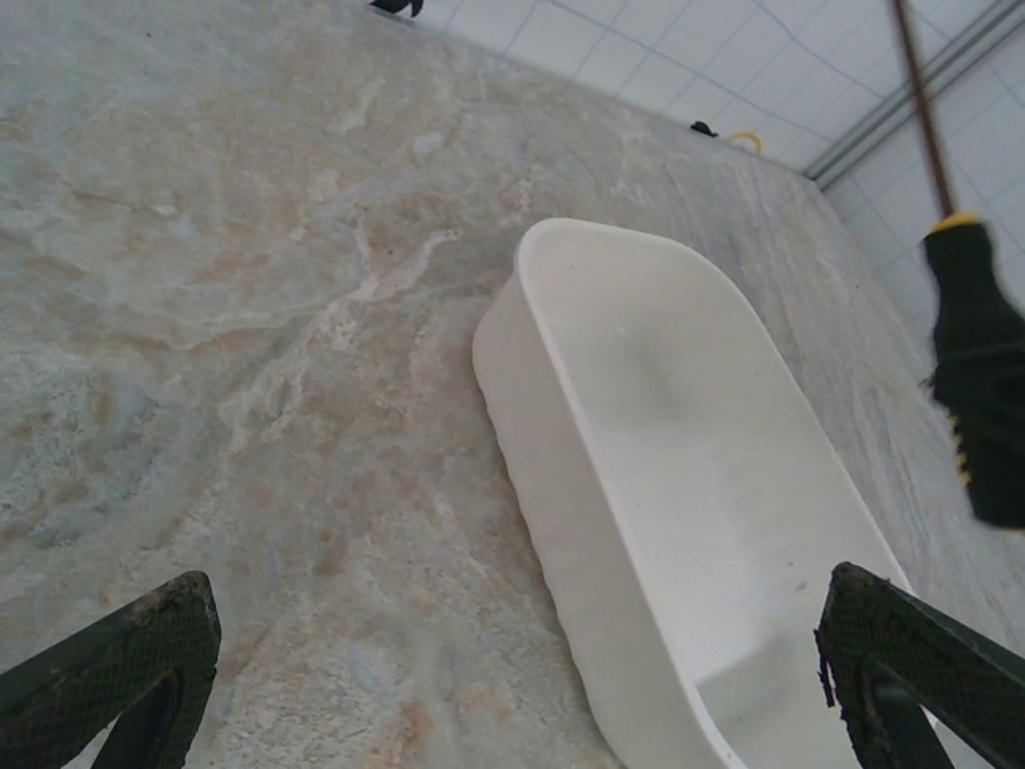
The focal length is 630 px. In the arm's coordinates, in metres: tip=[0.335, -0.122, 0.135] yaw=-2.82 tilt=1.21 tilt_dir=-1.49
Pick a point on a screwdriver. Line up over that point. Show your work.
Screwdriver: at (977, 332)
Where the gripper would land: (280, 731)
Offset right in the image ≈ 0.138 m
Offset up in the image ≈ 0.094 m
Image right, in the arm's axes = (cos(yaw), sin(yaw)) = (cos(-2.82), sin(-2.82)) = (-0.949, -0.316)
Image up, in the arm's axes = (-sin(yaw), cos(yaw)) = (0.316, -0.949)
Move = offset right × image right + offset up × image up = 0.138 × (-0.949, -0.316) + 0.094 × (0.316, -0.949) = (-0.101, -0.133) m
Goal = tip + move = (0.335, -0.122) + (-0.101, -0.133) = (0.234, -0.255) m
Distance to move = √((-0.101)² + (-0.133)²) = 0.167 m
Lined up to begin with (within 0.02 m)? 0.167 ≥ 0.02, so no
